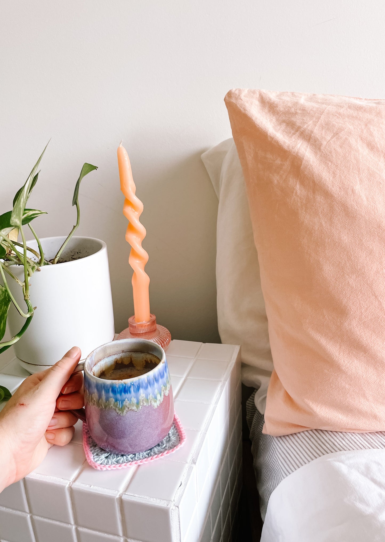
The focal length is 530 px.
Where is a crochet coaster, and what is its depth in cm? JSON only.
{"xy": [132, 459], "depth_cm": 49.2}
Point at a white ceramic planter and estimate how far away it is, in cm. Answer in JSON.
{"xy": [64, 303], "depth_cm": 58.0}
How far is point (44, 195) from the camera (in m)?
0.773
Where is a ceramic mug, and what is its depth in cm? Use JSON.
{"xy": [127, 400], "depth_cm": 47.1}
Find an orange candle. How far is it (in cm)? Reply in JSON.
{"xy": [134, 238], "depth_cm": 63.6}
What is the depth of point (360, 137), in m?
0.541
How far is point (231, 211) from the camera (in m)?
0.679
